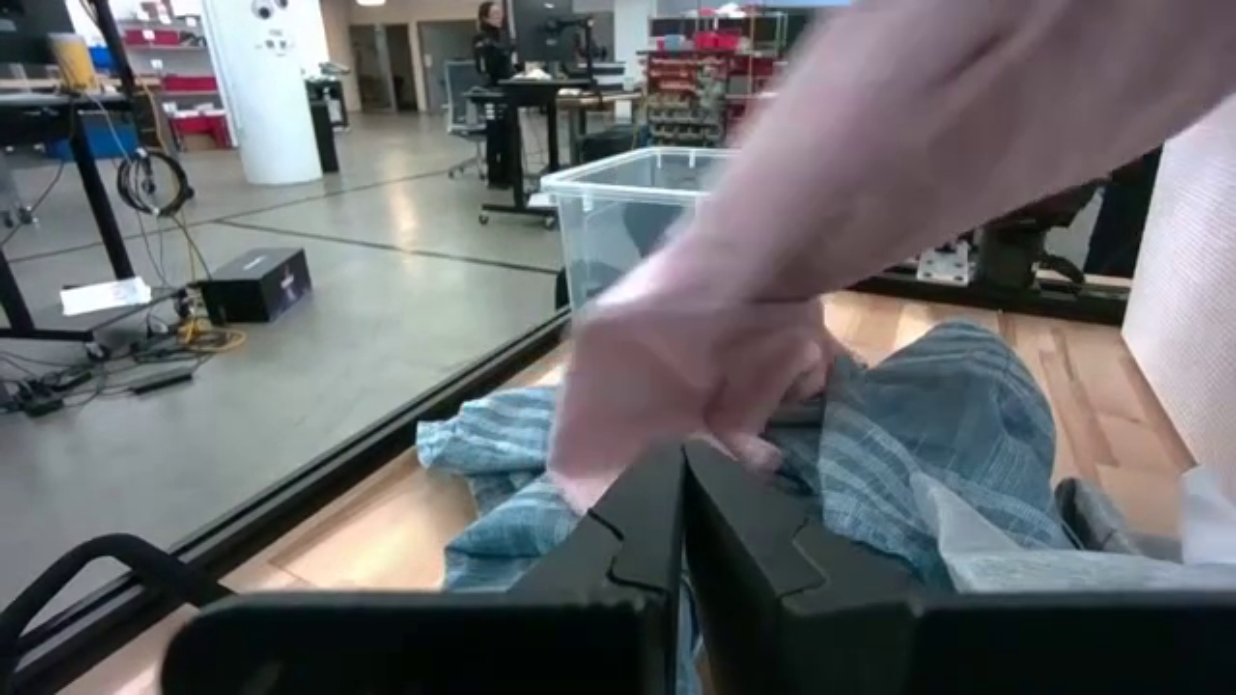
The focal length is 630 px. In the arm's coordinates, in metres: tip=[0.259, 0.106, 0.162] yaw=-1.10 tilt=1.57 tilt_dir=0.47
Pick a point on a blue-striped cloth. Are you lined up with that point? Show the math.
Blue-striped cloth: pixel (927, 444)
Where the gripper would land if it went straight down: below the image
Gap right in the image ≈ 0.102 m
Gap up in the image ≈ 0.108 m
Image right, in the arm's axes = (cos(yaw), sin(yaw)) = (cos(-1.10), sin(-1.10)) = (0.454, -0.891)
Image up, in the arm's axes = (-sin(yaw), cos(yaw)) = (0.891, 0.454)
Move = gap right · image right + gap up · image up = 0.102 · (0.454, -0.891) + 0.108 · (0.891, 0.454) = (0.143, -0.042) m
New position = tip + move = (0.259, 0.106) + (0.143, -0.042) = (0.402, 0.064) m
Length of the move = √(0.143² + (-0.042)²) = 0.149 m
Lined up (within 0.02 m)? 0.149 ≥ 0.02, so no
